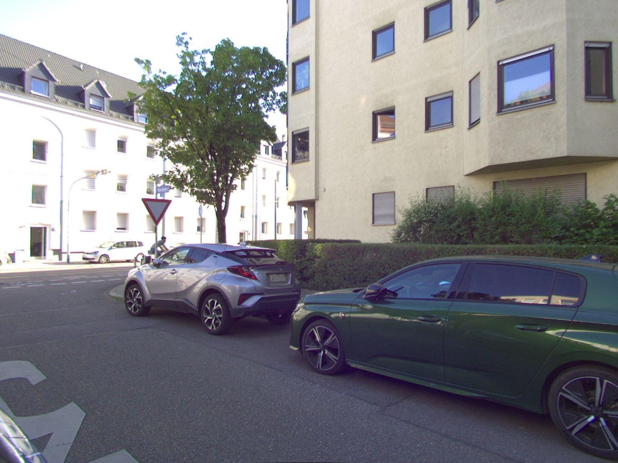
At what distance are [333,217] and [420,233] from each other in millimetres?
4285

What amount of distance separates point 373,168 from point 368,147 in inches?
29.6

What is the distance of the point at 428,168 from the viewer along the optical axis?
1158 centimetres

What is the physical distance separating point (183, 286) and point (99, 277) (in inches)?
475

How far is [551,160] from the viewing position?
29.0 feet

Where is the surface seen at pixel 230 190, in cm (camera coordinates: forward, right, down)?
(1774, -360, -185)

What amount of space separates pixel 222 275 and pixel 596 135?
836 centimetres

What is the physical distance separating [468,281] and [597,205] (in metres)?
5.42

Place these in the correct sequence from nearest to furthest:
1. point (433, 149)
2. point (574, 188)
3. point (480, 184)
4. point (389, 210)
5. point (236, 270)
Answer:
1. point (236, 270)
2. point (574, 188)
3. point (480, 184)
4. point (433, 149)
5. point (389, 210)

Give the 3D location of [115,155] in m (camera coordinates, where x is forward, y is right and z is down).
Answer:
(30.67, -15.44, -5.92)

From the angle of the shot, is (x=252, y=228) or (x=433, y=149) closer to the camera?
(x=433, y=149)

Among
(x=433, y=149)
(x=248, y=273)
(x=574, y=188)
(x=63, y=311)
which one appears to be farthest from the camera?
(x=433, y=149)

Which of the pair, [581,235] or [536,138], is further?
[536,138]

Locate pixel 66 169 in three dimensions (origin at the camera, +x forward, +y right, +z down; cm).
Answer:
(2778, -1751, -438)

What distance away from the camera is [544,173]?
9.52m

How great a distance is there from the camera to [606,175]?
8.70 meters

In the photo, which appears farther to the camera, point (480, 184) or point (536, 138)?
point (480, 184)

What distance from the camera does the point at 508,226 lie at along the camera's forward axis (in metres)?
8.32

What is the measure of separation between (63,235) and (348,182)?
23.6 m

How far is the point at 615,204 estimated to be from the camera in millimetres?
8557

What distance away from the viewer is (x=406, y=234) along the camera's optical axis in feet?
33.0

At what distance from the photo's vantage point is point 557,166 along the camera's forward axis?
9.33m

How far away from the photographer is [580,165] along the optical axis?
9.03m
